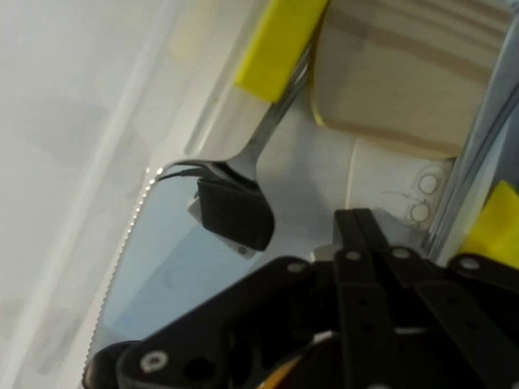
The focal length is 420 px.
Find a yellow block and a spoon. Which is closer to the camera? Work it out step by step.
Yellow block: at (287, 40), depth ≈ 13.5 cm
Spoon: at (260, 136), depth ≈ 16.6 cm
Comparison: 13.5 < 16.6
Answer: yellow block
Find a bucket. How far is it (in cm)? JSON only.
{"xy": [505, 92], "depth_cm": 16.6}
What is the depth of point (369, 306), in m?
0.096
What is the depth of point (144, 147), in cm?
16.9
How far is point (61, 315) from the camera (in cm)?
17.7
